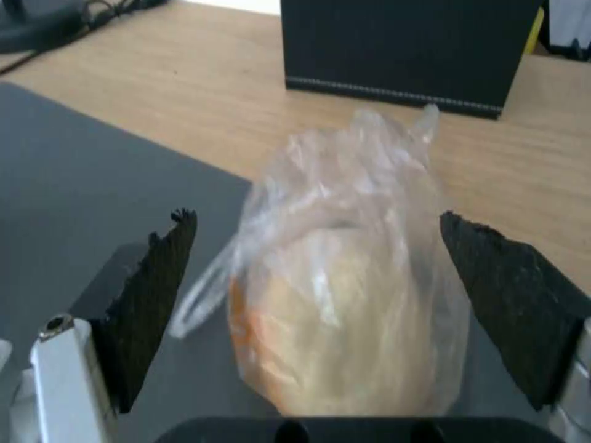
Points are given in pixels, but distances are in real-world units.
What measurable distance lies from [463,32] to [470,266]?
201 mm

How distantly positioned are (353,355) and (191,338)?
9.9cm

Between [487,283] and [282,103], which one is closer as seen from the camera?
[487,283]

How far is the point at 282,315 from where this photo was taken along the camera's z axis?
0.12 m

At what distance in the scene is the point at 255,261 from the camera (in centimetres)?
13.4

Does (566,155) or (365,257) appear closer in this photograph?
(365,257)

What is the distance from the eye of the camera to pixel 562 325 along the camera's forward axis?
0.07 metres

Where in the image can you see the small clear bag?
(345,289)

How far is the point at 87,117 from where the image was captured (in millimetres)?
302

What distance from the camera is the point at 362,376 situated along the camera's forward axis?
108 millimetres

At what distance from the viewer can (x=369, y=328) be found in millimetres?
108

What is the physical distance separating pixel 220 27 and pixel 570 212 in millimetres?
412

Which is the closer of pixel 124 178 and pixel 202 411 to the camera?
pixel 202 411

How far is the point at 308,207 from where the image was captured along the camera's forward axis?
0.13 m

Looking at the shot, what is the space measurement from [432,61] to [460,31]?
2.6cm

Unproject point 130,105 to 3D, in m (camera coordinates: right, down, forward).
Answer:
(-0.169, -0.092, 0.312)

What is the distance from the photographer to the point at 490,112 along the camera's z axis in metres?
0.26

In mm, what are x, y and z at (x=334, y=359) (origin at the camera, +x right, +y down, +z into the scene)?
(14, 36, 109)
